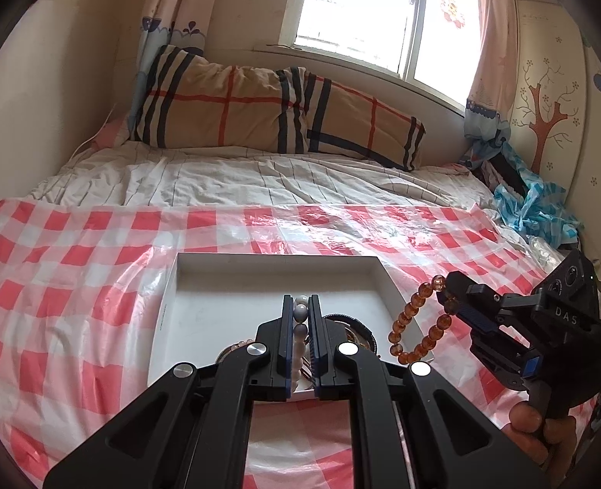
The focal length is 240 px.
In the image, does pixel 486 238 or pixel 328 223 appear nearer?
pixel 328 223

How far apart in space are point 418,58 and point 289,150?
3.299 ft

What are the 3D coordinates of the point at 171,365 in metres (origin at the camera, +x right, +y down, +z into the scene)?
(-0.130, 0.123, 0.192)

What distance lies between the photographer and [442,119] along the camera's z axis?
39.14 inches

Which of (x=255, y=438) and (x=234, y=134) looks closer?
(x=255, y=438)

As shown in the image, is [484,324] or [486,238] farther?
[486,238]

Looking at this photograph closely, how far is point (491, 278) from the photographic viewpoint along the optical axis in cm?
40.6

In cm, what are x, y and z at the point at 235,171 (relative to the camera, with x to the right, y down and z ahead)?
(-18.4, -20.7, 63.6)

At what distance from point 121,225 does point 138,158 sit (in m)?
0.397

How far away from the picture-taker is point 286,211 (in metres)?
0.495

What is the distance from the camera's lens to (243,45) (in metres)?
0.698

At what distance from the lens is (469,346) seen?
24.0 centimetres

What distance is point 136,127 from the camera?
2.023 feet

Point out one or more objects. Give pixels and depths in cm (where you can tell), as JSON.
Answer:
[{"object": "plaid pillow", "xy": [260, 107], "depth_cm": 70.0}, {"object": "pale grey-white bead bracelet", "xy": [300, 312]}, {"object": "white shallow tray", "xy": [206, 285], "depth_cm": 28.9}]

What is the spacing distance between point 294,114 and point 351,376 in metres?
0.859

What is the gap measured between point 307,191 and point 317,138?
1.072 feet

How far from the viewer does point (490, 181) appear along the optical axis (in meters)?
0.961

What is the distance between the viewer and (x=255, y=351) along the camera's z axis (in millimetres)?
78
